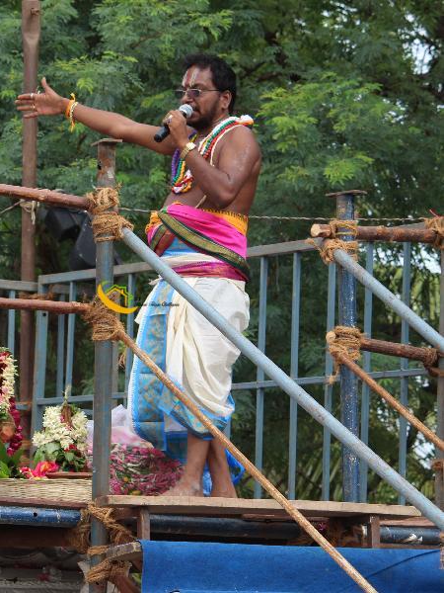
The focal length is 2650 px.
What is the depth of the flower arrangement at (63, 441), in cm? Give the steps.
Endpoints: (65, 403), (65, 471)
Actual size ≈ 32.8 cm
Size in pixels = 471 - 403 = 68 px
Depth = focal length · actual size / size in pixels = 2650 · 32.8 / 68 = 1278.2 cm
